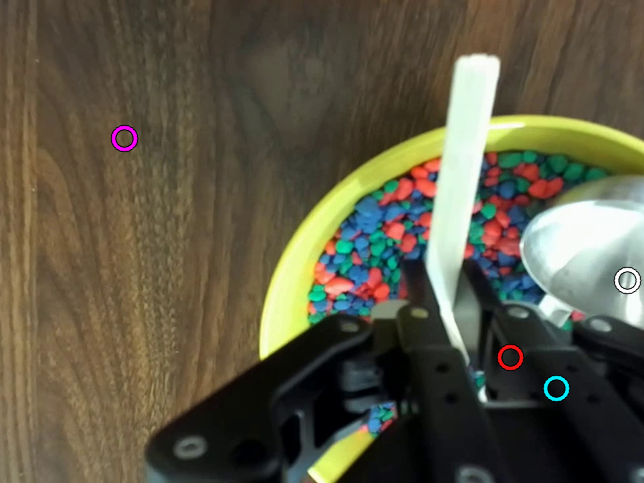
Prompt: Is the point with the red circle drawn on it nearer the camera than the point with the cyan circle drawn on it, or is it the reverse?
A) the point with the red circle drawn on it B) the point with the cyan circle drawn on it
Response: B

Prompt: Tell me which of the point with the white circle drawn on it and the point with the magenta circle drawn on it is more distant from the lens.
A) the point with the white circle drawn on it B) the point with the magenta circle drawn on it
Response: B

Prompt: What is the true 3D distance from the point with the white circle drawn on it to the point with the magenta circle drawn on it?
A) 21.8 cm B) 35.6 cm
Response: A

